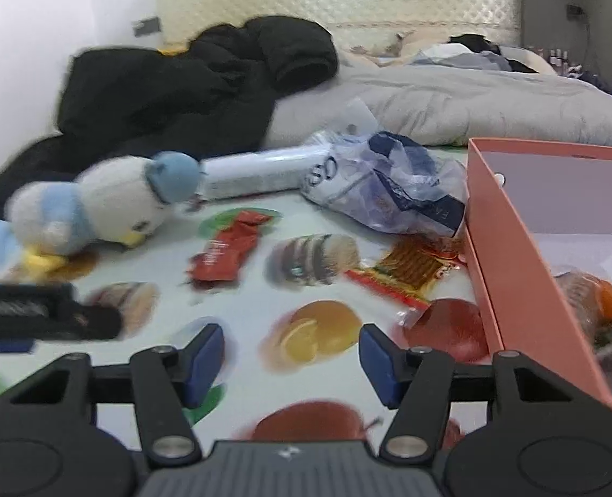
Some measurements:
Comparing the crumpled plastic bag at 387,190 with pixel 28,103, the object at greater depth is pixel 28,103.
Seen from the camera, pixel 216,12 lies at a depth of 1.63 m.
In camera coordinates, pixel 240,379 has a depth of 0.30 m.
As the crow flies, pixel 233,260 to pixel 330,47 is 0.52 m.
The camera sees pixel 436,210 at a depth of 0.41 m.
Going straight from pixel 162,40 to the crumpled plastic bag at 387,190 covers 1.90 m.
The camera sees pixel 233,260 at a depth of 0.42 m.
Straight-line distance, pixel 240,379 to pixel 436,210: 0.26 m.
